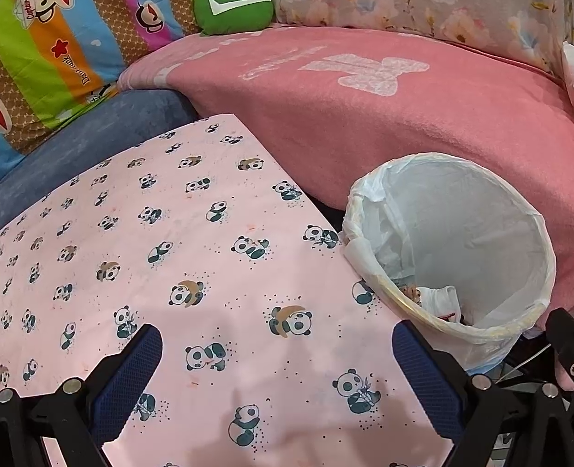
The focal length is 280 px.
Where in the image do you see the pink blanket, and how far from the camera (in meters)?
(385, 116), 0.382 meters

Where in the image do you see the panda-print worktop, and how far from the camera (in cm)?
(178,263), 27.2 cm

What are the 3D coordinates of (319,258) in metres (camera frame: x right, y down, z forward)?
(0.030, 0.023, 0.258)

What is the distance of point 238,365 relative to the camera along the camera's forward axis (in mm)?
201

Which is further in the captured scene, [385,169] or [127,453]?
[385,169]

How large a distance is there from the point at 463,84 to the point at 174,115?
740 millimetres

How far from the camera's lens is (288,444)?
157 mm

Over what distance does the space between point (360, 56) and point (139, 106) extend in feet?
2.008

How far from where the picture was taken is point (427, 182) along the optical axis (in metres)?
0.348

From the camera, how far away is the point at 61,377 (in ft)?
0.626

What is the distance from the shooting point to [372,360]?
19.1 cm

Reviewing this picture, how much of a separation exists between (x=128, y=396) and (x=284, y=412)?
133 mm

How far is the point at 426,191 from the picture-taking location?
357 millimetres

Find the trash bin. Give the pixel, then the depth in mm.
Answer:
[451, 254], 401 mm

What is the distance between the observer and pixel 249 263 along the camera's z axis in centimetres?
26.4

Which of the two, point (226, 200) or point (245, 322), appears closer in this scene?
point (245, 322)

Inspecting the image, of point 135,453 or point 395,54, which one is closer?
point 135,453

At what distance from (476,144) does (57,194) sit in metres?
0.714

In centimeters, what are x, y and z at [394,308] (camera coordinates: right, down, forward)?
(8.7, 6.0, 21.3)

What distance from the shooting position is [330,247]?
0.265 m
